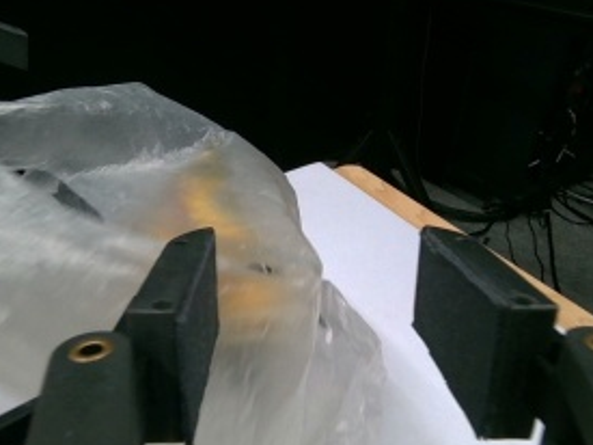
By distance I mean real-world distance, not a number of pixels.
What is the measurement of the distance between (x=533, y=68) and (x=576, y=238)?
600 mm

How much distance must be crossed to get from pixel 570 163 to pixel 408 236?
158.1 cm

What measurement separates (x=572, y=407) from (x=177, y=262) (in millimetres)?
65

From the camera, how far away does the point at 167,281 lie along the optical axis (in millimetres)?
78

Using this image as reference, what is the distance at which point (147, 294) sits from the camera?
0.241 feet

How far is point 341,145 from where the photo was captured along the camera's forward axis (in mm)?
1630

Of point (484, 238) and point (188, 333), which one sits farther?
point (484, 238)

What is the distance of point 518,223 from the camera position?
166.7 centimetres

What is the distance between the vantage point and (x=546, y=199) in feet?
5.554

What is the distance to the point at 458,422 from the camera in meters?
0.354

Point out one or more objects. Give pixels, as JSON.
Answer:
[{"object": "bag", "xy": [35, 232]}]

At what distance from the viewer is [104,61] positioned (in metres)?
1.109

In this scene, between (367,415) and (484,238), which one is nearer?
(367,415)

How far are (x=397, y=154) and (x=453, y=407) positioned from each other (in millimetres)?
1280

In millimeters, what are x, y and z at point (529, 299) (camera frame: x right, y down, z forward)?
(36, 12, 73)

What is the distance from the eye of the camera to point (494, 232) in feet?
5.346

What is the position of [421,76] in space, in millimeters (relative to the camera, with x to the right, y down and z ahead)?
(374, -438, 1432)
